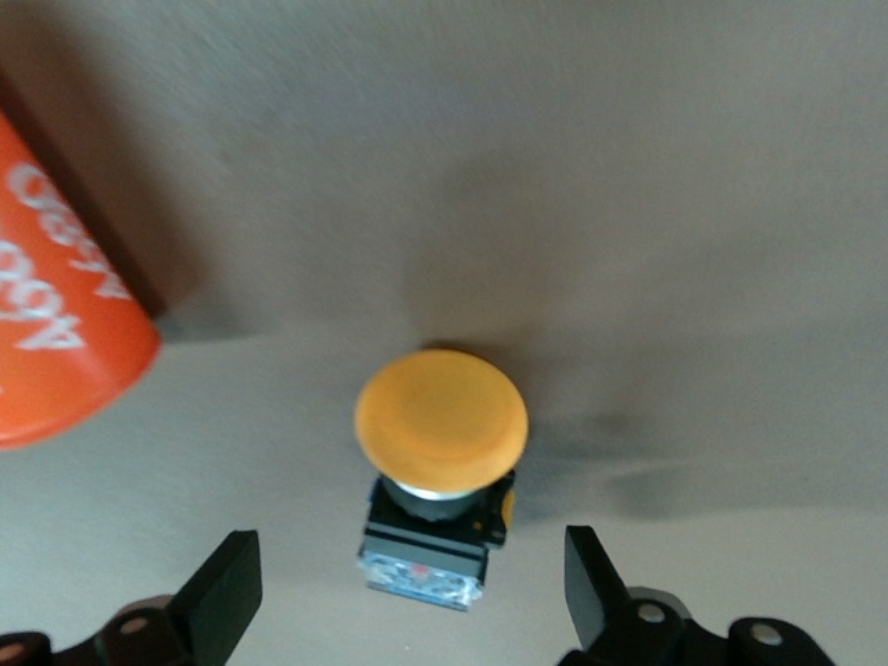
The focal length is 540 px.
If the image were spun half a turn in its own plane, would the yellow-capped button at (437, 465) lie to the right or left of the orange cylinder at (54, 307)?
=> left
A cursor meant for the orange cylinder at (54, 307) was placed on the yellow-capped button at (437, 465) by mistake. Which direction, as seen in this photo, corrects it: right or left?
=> left
